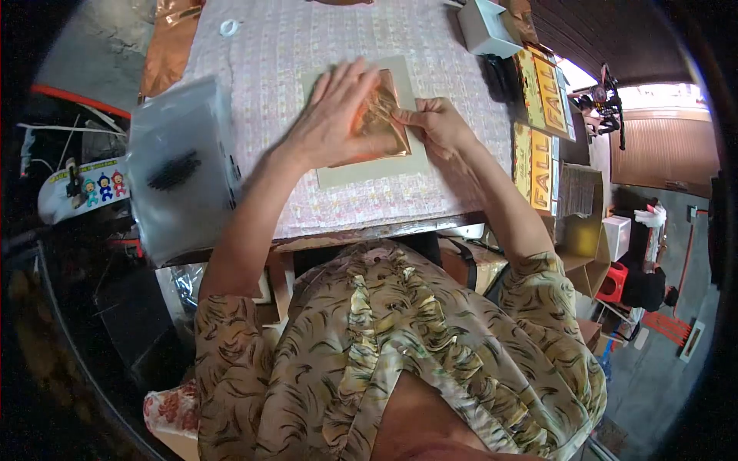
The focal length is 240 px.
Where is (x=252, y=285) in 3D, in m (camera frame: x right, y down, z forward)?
(-0.156, 0.078, 0.298)

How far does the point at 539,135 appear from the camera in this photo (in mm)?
375

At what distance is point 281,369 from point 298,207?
226 mm

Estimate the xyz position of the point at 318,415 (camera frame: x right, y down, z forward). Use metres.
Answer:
(-0.038, 0.155, 0.150)

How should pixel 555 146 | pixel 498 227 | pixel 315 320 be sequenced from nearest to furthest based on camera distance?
pixel 315 320
pixel 498 227
pixel 555 146

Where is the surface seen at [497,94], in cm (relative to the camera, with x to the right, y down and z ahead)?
(26.4, -26.8, 35.9)

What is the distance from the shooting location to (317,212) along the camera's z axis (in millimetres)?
346

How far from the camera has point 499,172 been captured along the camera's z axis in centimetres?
28.6

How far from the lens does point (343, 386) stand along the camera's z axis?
0.565 feet

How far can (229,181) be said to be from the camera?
30.6cm

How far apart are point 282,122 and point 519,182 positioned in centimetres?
44.3

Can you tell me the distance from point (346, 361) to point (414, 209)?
0.250 meters

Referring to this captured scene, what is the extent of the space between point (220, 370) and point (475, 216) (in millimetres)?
430

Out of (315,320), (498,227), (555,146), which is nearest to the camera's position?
(315,320)

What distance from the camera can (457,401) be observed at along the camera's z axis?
0.491 feet

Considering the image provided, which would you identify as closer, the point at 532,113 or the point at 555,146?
the point at 532,113

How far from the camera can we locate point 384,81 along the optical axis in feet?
1.066

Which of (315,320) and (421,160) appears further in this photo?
(421,160)

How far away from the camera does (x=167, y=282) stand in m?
0.790

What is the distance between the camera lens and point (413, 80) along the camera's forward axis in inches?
13.41

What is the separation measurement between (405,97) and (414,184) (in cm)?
14.0

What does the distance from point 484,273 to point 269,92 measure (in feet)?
2.192

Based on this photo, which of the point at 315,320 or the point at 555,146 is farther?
the point at 555,146
